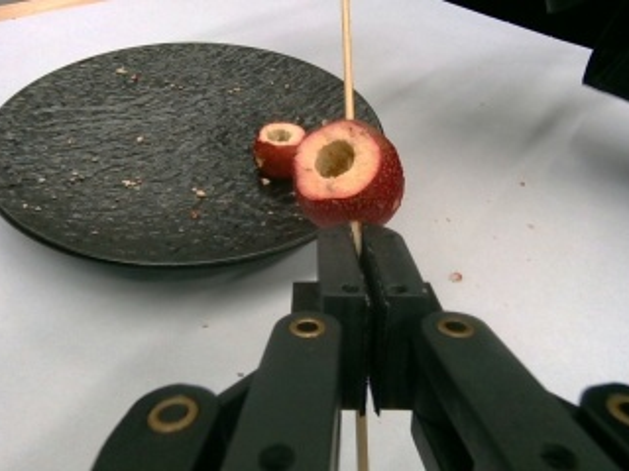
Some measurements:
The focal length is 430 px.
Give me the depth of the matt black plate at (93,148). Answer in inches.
Around 9.0in.
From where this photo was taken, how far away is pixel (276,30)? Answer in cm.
39.3cm, roughly.
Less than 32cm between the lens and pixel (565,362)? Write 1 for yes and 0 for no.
1
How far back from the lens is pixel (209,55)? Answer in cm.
It's 30.0cm away.
